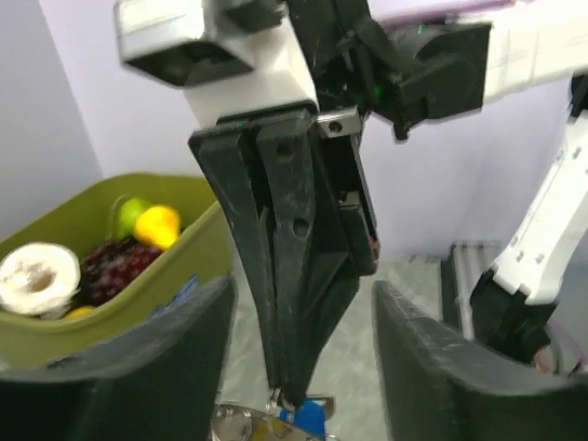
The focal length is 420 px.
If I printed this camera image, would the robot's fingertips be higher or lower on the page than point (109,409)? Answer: higher
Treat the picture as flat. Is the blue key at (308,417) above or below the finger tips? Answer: below
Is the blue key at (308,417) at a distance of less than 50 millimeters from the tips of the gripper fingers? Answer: no
